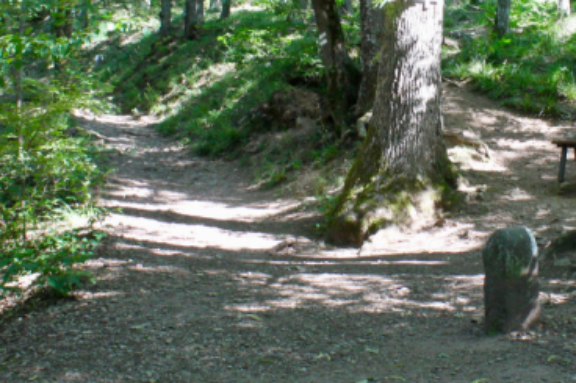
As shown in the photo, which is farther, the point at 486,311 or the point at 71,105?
the point at 71,105

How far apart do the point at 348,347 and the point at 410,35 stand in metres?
4.05

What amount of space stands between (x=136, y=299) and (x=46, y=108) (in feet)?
5.78

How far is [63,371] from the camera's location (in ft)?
17.1

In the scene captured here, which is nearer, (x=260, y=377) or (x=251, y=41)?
(x=260, y=377)

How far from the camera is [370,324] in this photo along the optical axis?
230 inches

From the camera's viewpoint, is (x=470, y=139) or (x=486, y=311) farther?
(x=470, y=139)

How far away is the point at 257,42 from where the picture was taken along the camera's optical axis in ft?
47.5

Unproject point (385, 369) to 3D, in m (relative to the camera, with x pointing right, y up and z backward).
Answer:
(0.65, -1.15, -4.97)

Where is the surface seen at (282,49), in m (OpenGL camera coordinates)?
(-0.10, 2.83, -14.82)

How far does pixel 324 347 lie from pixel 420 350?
2.34 feet

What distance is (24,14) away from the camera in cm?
672

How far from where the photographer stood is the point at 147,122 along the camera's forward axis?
20.2m

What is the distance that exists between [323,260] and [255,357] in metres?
2.59

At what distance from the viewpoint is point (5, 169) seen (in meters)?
6.37

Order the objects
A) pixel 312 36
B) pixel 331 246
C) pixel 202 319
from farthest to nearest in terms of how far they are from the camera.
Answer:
pixel 312 36, pixel 331 246, pixel 202 319

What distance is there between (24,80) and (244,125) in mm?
8323

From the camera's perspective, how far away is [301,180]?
11591 mm

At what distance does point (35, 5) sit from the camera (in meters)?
6.71

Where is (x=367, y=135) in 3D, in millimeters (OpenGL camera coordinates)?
(936, 664, -8798)

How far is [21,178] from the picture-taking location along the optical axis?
6773mm

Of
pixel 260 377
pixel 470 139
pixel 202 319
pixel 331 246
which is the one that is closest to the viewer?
pixel 260 377

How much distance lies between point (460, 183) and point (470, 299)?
320 cm
